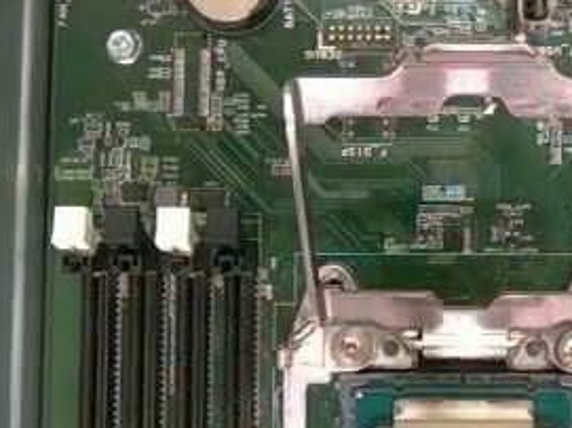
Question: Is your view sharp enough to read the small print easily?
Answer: No, it's fairly blurry.

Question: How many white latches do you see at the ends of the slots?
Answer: Two.

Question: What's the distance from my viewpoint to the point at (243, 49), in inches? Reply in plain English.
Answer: Approximately 7.3in.

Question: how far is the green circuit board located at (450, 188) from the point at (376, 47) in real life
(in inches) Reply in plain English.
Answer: Around 1.4in.

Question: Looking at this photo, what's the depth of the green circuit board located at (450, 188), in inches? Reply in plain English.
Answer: About 7.0in from the camera.

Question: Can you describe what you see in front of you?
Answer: I'm looking down at a green computer motherboard. On the lower right is a processor socket with its metal frame open and a thin lever beside it, and on the lower left are dark memory slots with black and white latches. Part of a round coin battery shows at the top, and a grey edge runs down the left side.

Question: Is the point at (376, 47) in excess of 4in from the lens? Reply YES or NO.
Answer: YES.

